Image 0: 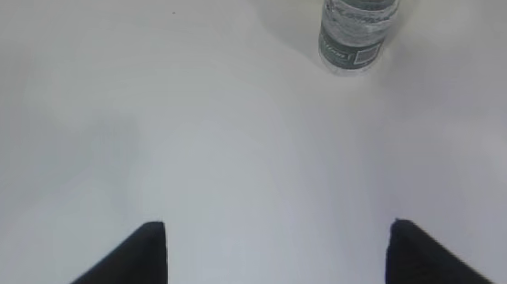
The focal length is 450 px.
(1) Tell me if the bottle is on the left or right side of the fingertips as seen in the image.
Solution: right
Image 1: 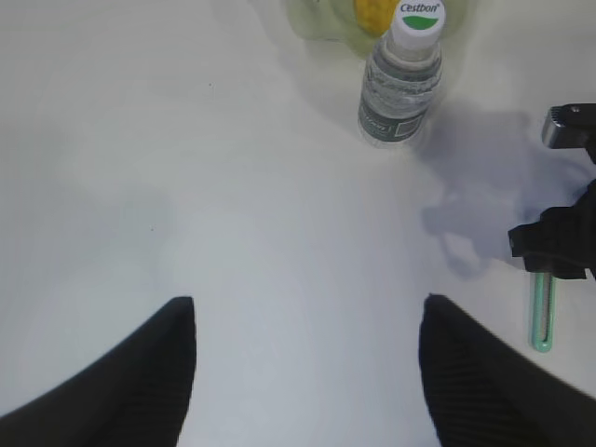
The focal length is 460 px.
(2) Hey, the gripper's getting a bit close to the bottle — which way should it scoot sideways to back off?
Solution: left
